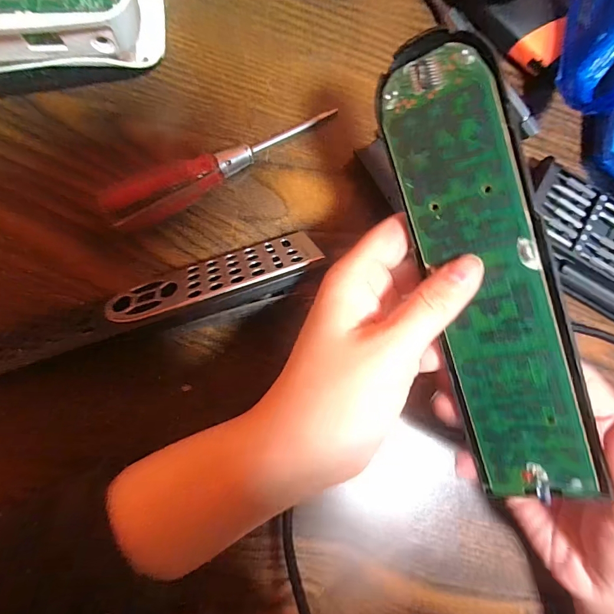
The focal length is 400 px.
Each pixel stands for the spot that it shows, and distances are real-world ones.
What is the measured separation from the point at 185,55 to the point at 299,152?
0.279 feet

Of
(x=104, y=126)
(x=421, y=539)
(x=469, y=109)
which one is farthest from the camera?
(x=421, y=539)

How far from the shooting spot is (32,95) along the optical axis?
21.3 centimetres

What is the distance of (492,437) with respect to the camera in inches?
7.03

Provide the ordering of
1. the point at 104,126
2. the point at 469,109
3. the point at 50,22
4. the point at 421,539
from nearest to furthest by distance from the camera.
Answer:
the point at 469,109
the point at 50,22
the point at 104,126
the point at 421,539

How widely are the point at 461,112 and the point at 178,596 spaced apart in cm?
25.8

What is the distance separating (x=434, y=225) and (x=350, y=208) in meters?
0.082

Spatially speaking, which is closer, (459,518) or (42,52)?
(42,52)

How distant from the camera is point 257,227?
0.759 ft

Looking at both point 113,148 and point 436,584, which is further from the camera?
point 436,584

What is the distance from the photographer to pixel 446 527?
0.243m

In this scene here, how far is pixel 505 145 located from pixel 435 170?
0.082 ft

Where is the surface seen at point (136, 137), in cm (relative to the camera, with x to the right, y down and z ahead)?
(-9.6, -9.6, 22.0)

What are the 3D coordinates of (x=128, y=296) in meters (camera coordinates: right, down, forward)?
(-0.092, -0.006, 0.203)

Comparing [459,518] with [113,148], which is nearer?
[113,148]

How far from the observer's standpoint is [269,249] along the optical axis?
0.704 feet

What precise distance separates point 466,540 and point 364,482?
0.071m

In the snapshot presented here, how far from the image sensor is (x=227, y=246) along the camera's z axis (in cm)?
22.9

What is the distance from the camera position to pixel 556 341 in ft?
0.517

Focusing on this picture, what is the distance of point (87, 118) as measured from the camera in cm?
21.8

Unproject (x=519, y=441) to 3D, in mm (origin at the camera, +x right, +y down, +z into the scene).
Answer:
(91, 57, 175)

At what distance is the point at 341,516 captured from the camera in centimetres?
23.6

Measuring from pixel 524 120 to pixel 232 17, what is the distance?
0.612 ft
